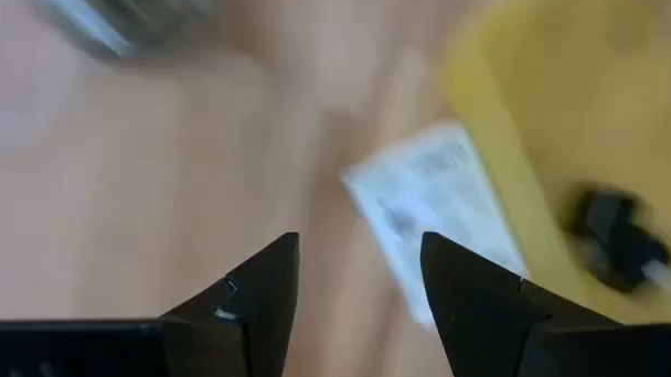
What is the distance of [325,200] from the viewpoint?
0.807 ft

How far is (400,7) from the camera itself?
0.241 metres

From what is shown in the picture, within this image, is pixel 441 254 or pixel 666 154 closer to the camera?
pixel 441 254

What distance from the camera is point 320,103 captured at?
0.788 ft

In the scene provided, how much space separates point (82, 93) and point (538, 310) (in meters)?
0.266

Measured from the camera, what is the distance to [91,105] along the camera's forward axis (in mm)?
224

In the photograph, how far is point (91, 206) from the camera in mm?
229

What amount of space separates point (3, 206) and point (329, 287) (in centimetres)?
21.6

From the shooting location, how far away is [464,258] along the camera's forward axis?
8.5 cm

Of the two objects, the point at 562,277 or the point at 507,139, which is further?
the point at 562,277

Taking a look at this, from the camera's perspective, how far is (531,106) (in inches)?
10.10

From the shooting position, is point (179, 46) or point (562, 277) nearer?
point (179, 46)

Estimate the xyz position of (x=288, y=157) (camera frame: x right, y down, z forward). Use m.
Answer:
(-0.032, -0.021, 0.241)

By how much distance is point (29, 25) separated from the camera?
0.216 meters

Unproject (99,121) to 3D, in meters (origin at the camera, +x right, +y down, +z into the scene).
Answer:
(-0.150, -0.043, 0.226)

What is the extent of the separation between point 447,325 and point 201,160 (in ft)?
0.639

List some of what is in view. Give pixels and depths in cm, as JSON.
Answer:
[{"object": "white printed label card", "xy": [437, 213], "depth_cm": 24.0}]

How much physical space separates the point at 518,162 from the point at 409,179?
0.216 ft
